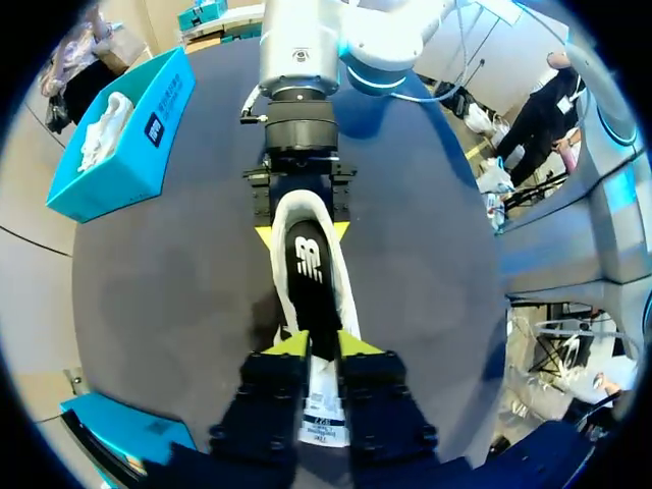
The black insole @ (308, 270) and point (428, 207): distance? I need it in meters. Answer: 0.242 meters
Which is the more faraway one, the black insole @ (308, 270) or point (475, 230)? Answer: point (475, 230)
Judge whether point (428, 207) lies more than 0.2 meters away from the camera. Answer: yep
